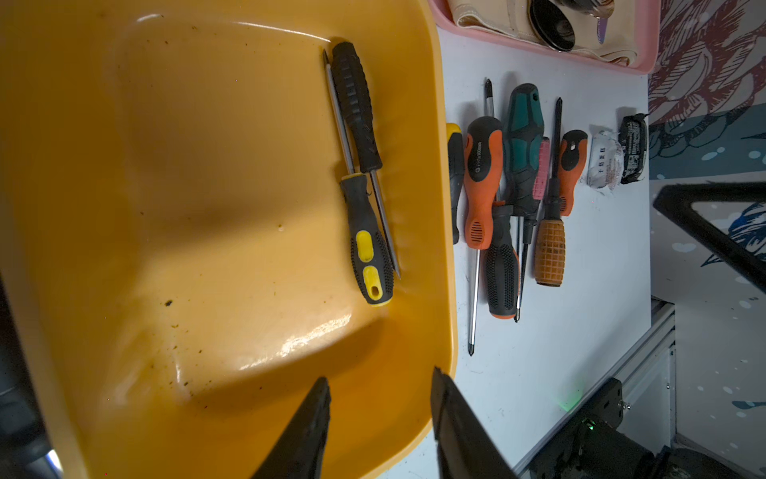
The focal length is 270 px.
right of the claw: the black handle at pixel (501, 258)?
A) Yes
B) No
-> A
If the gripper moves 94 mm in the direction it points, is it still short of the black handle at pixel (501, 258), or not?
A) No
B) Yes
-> B
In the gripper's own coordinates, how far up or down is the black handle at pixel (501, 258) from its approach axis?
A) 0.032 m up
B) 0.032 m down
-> B
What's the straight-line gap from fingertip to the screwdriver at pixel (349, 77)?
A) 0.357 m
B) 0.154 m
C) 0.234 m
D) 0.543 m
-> B
